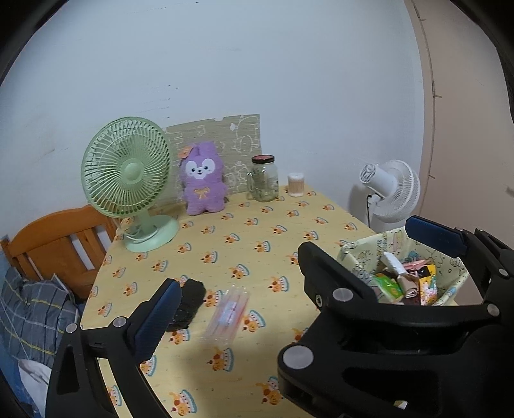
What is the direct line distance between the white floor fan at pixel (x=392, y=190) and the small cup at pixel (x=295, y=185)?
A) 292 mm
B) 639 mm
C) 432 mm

C

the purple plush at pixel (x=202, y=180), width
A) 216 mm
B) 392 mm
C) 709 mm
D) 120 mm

D

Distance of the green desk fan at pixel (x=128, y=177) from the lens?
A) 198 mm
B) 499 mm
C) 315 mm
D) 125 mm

C

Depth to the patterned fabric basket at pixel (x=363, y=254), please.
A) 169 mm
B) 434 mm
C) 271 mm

C

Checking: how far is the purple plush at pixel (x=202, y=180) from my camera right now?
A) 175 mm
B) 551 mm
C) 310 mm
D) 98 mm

B

